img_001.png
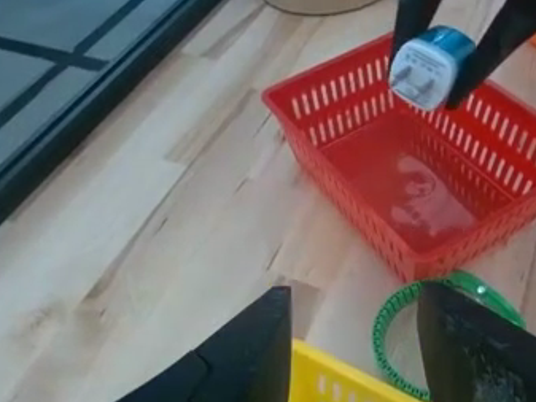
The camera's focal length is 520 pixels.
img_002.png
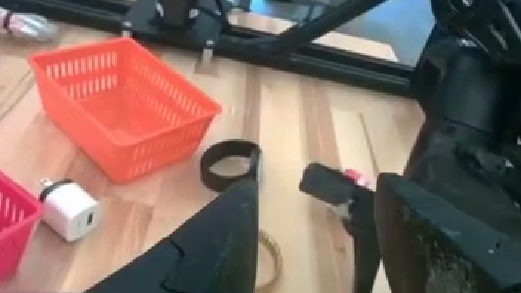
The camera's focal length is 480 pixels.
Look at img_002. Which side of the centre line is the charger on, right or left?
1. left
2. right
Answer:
1
